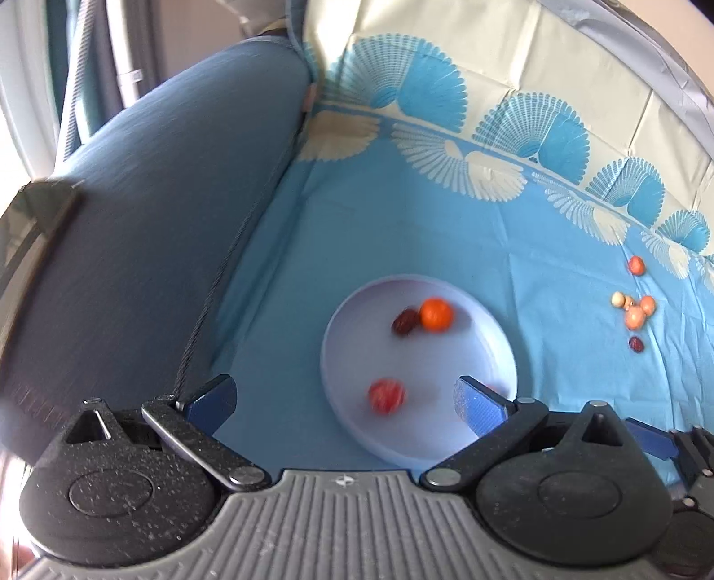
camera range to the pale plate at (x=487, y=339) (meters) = 0.334
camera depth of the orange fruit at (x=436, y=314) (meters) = 0.330
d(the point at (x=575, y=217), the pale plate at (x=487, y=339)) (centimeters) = 39.8
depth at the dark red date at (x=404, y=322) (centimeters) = 32.8
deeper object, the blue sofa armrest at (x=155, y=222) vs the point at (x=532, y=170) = point at (x=532, y=170)
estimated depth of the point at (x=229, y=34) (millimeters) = 594
